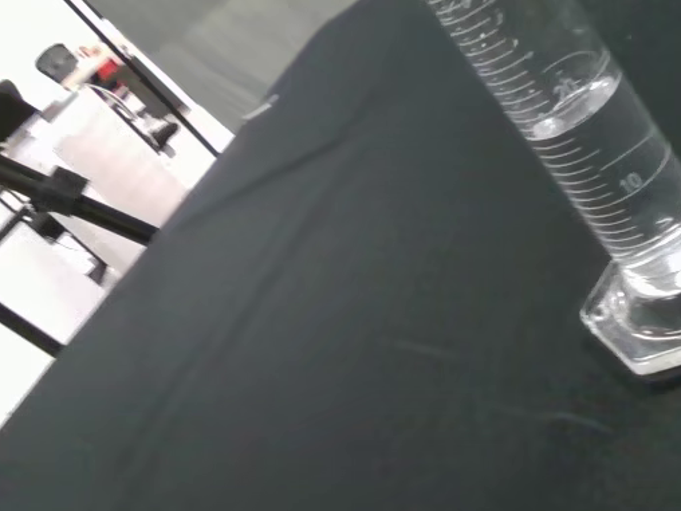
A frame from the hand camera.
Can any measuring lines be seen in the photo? Yes, measuring lines can be seen.
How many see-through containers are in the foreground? Just one.
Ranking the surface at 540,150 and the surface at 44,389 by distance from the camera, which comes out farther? The surface at 44,389
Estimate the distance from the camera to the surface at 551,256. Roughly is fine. 0.27 meters
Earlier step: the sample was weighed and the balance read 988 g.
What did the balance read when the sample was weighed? The balance read 988 g.
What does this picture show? A clear graduated cylinder partly filled with clear liquid stands on a dark cloth-like surface, with a bright, blurry room in the background.
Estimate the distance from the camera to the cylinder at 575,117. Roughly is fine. 0.18 meters
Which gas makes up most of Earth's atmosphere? Nitrogen.
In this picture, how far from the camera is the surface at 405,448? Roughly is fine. 0.25 meters
